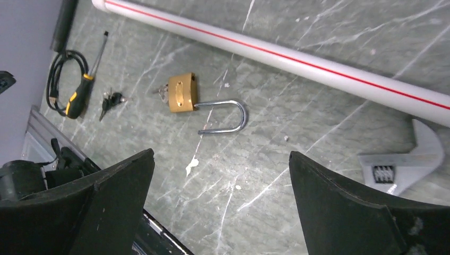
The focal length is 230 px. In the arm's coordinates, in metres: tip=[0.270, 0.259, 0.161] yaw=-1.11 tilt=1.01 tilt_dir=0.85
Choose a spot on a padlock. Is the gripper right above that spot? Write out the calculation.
Padlock: pixel (183, 95)
Where the gripper would land: (289, 144)
Offset right in the picture ≈ -0.152 m
Offset up in the picture ≈ 0.069 m
Picture right, in the arm's axes = (cos(yaw), sin(yaw)) = (cos(-1.11), sin(-1.11)) = (0.445, -0.896)
Picture up, in the arm's axes = (-sin(yaw), cos(yaw)) = (0.896, 0.445)
Move = offset right × picture right + offset up × picture up = -0.152 × (0.445, -0.896) + 0.069 × (0.896, 0.445) = (-0.006, 0.167) m
Target = tip + move = (0.270, 0.259) + (-0.006, 0.167) = (0.264, 0.426) m
Distance to move = √((-0.006)² + 0.167²) = 0.167 m
Lined up (within 0.02 m)? 0.167 ≥ 0.02, so no
